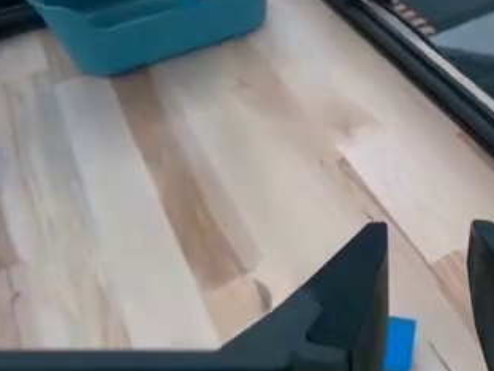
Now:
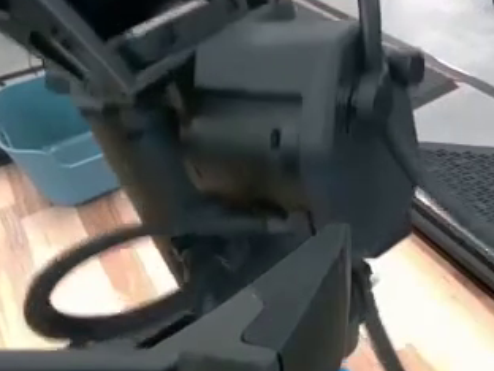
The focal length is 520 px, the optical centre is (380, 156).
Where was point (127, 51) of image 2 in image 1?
moved
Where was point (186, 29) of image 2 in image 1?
out of view
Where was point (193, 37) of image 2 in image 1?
out of view
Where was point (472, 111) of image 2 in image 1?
out of view
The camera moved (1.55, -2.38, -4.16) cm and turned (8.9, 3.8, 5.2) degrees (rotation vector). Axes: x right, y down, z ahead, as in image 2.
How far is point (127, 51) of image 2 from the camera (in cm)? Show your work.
In image 1: it moved, so can't triangulate
Estimated depth ≈ 16.9 cm
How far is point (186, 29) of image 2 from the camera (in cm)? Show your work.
In image 1: out of view, so can't triangulate
Estimated depth ≈ 18.3 cm
